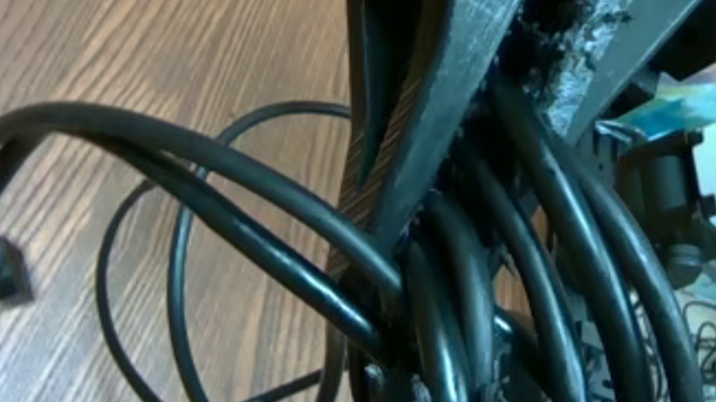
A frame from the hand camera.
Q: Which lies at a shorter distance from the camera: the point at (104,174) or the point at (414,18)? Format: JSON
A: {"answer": "point at (414,18)"}
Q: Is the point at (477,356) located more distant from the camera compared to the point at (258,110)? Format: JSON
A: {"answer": false}
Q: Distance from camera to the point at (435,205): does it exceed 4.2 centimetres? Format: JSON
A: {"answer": true}
